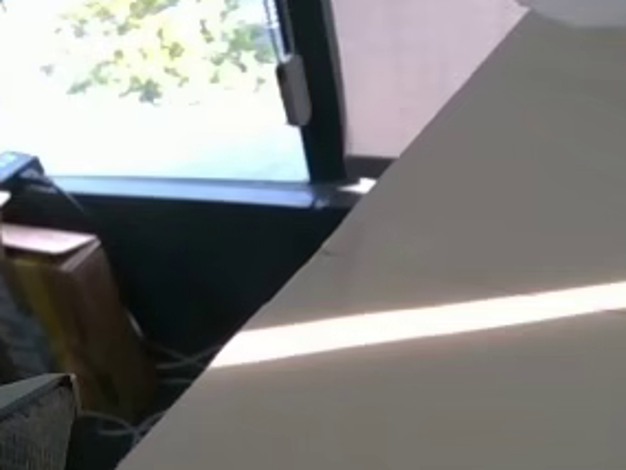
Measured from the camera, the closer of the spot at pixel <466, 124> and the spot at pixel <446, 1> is the spot at pixel <466, 124>.
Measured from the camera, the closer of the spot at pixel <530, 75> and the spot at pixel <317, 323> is the spot at pixel <317, 323>.
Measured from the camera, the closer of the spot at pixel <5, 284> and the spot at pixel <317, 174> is the spot at pixel <317, 174>.
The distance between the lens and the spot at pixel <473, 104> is 44.9 cm.
